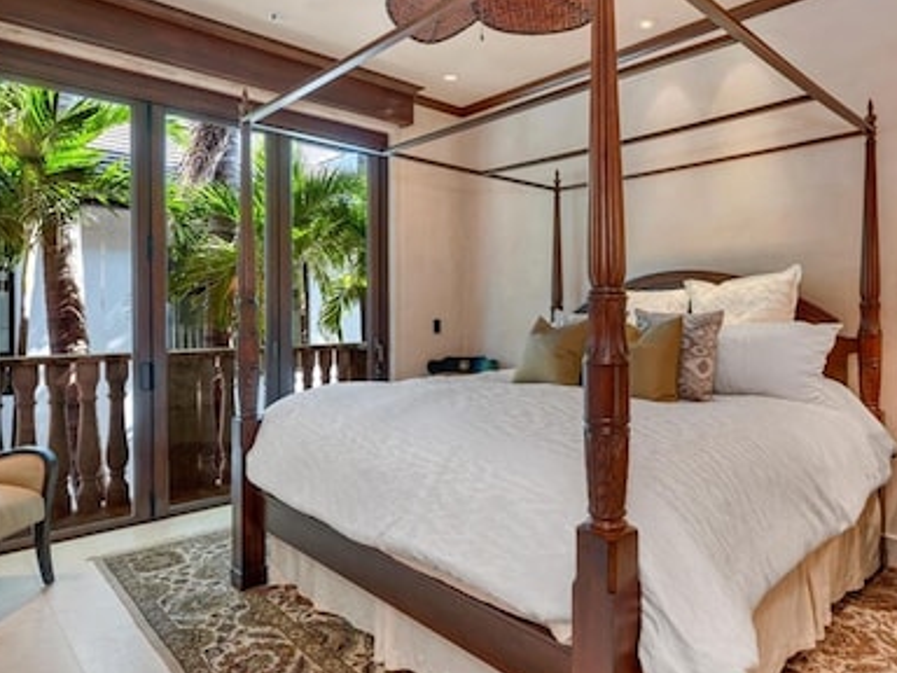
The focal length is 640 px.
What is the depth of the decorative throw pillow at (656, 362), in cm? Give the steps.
Opposite edges: (658, 314), (651, 401)
Real size: about 34.8 cm
Apparent size = sqrt((658 - 651)^2 + (401 - 314)^2) = 87 px
Distance = focal length * real size / apparent size = 640 * 34.8 / 87 = 256.0 cm
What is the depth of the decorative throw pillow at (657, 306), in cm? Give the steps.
Opposite edges: (626, 307), (688, 304)
Real size: about 32.0 cm
Apparent size = sqrt((688 - 626)^2 + (307 - 304)^2) = 62 px
Distance = focal length * real size / apparent size = 640 * 32.0 / 62 = 330.3 cm
